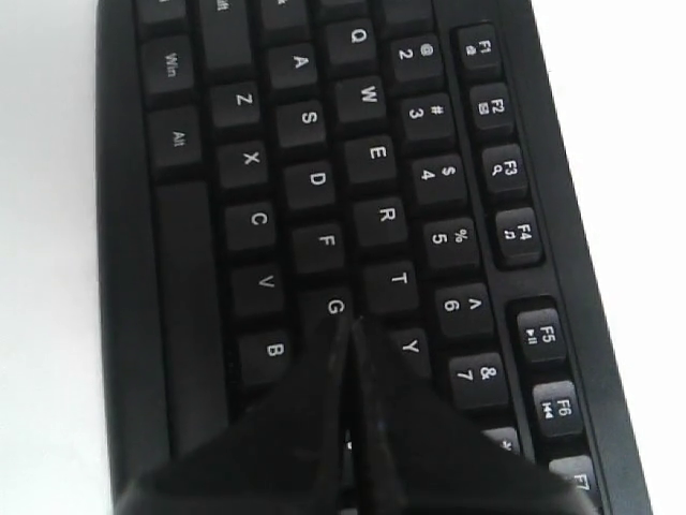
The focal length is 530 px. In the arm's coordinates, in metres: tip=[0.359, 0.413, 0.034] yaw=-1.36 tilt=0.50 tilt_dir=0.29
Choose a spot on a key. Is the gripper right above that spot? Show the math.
Key: at (477, 376)
Going straight down, the gripper lands at: (350, 371)
Offset right in the picture ~ 0.034 m
Offset up in the picture ~ 0.000 m
Picture right, in the arm's axes = (cos(yaw), sin(yaw)) = (cos(-1.36), sin(-1.36)) = (0.209, -0.978)
Picture up, in the arm's axes = (-sin(yaw), cos(yaw)) = (0.978, 0.209)
Move = offset right * picture right + offset up * picture up = 0.034 * (0.209, -0.978) + 0.000 * (0.978, 0.209) = (0.007, -0.033) m
Target = tip + move = (0.359, 0.413) + (0.007, -0.033) = (0.366, 0.380) m
Length of the move = sqrt(0.007**2 + (-0.033)**2) = 0.034 m
Lined up (within 0.02 m)? 0.034 >= 0.02, so no
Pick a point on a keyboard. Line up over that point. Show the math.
Keyboard: at (313, 160)
Going straight down, the gripper lands at: (350, 371)
Offset right in the picture ~ -0.013 m
Offset up in the picture ~ 0.061 m
Picture right, in the arm's axes = (cos(yaw), sin(yaw)) = (cos(-1.36), sin(-1.36)) = (0.209, -0.978)
Picture up, in the arm's axes = (-sin(yaw), cos(yaw)) = (0.978, 0.209)
Move = offset right * picture right + offset up * picture up = -0.013 * (0.209, -0.978) + 0.061 * (0.978, 0.209) = (0.057, 0.025) m
Target = tip + move = (0.359, 0.413) + (0.057, 0.025) = (0.416, 0.438) m
Length of the move = sqrt(0.057**2 + 0.025**2) = 0.062 m
Lined up to begin with (within 0.02 m)? 0.062 >= 0.02, so no
